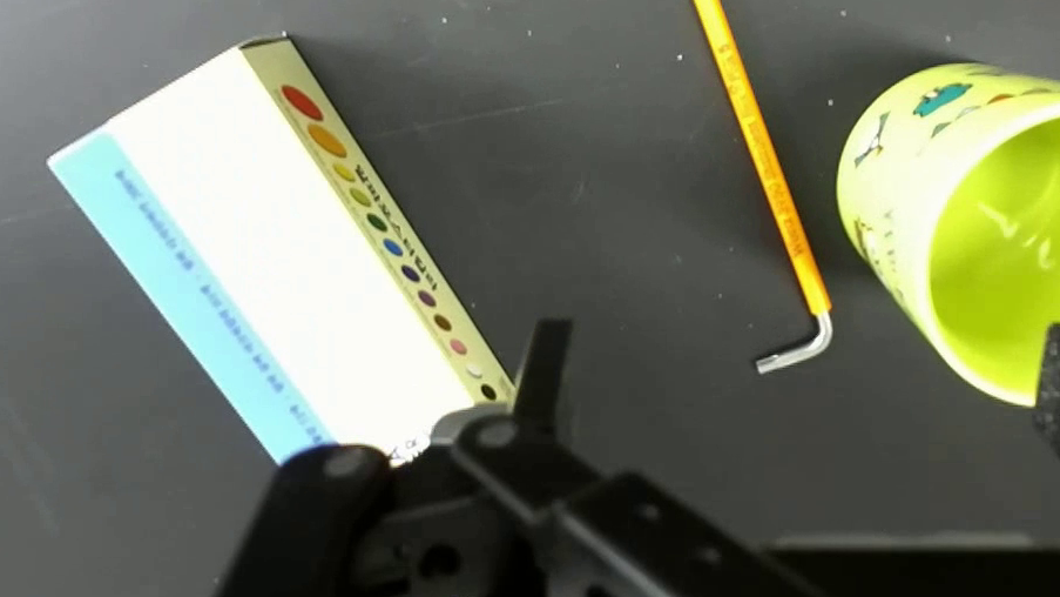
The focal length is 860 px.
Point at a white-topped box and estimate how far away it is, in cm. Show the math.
Position in the image: (295, 259)
Opposite edges: (182, 341), (395, 203)
Span in pixels = sqrt((395 - 182)**2 + (341 - 203)**2) = 254 px
Real span ~ 8.3 cm
Depth = focal length * real span / span in pixels = 860 * 8.3 / 254 = 28.1 cm
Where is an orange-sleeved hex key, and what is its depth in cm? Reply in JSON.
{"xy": [758, 141], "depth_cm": 30.8}
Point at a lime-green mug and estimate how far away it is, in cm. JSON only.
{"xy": [1023, 222], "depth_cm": 30.8}
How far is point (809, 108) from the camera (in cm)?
31.0
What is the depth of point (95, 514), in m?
0.35
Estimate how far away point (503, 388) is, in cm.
33.2
